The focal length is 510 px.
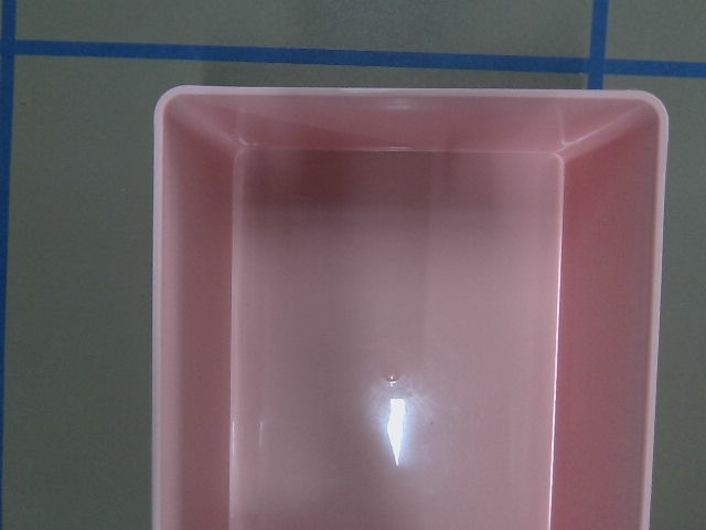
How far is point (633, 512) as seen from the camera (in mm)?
258

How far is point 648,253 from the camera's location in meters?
0.253

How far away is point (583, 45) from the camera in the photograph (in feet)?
1.118

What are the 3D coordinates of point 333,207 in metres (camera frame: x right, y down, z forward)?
(-0.014, -0.039, 0.349)

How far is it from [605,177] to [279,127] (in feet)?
0.629

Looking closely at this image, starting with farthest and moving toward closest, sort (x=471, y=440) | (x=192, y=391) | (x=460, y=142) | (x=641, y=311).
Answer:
(x=471, y=440) > (x=460, y=142) > (x=192, y=391) > (x=641, y=311)

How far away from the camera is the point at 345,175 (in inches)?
13.71

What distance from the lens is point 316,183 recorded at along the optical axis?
349 millimetres

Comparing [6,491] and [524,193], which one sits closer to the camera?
[524,193]

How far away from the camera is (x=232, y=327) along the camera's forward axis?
355 mm

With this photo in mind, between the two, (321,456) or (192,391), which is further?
(321,456)

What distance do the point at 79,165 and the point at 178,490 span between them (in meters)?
0.230

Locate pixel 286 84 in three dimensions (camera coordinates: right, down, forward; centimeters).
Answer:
(-4.7, -12.2, 34.9)

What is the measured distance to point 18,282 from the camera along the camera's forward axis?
14.29 inches

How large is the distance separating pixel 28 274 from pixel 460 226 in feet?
1.006

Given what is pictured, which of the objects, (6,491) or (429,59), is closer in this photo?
(429,59)

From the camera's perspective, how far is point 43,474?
36.9 cm

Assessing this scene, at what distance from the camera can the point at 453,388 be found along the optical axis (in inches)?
13.86

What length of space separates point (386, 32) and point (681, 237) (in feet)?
0.796

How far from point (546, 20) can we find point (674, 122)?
109mm

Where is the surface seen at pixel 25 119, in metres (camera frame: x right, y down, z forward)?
(-0.231, -0.101, 0.357)

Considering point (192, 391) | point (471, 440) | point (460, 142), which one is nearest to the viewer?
point (192, 391)

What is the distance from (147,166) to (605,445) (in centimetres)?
34.0
